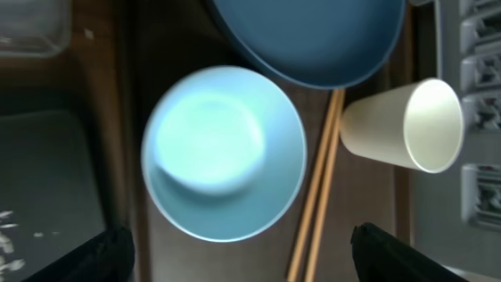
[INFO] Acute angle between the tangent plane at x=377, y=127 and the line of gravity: 12 degrees
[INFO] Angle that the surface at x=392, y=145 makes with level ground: 80 degrees
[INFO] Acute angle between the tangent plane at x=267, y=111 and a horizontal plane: 68 degrees
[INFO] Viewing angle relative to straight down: 26 degrees
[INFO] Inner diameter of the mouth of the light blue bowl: 0.11 metres
